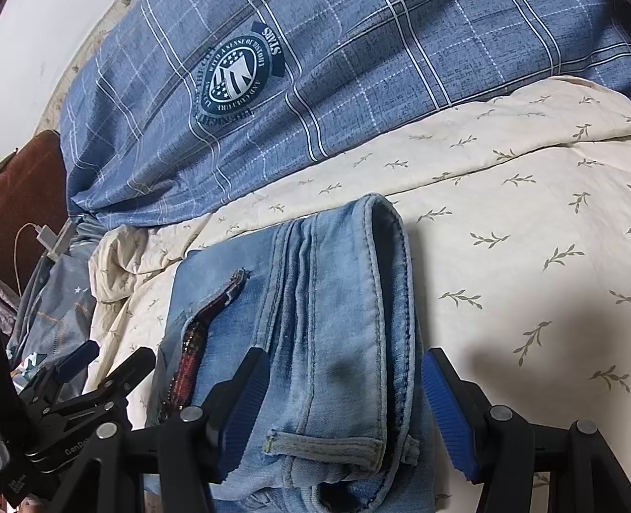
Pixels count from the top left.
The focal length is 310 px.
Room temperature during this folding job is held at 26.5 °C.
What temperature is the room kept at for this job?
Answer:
The room is kept at 26.5 °C.
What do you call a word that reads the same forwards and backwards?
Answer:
A palindrome
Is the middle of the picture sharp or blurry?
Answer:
Fairly sharp
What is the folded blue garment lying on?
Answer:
It is lying on a cream sheet printed with small leafy sprigs.
Which one is closer to the lens, the blue plaid duvet near (x=338, y=40) or the cream leaf-print sheet near (x=564, y=267), in this image? Tell me briefly.
Answer:
the cream leaf-print sheet
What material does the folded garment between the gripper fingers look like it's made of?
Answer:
Blue denim
